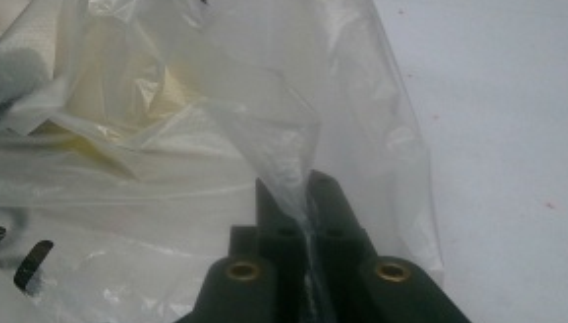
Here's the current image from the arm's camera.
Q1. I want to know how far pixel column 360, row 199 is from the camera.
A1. 0.174 m

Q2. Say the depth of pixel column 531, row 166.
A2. 0.186 m

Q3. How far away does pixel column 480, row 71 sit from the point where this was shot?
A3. 0.236 m

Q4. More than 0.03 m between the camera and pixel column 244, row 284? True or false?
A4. true

